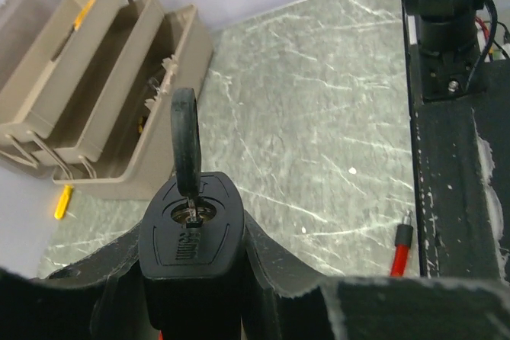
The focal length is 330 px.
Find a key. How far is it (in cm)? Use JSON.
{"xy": [187, 155], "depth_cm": 9.1}
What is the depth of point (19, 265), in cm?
67.8
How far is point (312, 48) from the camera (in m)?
0.61
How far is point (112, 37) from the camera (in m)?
0.66
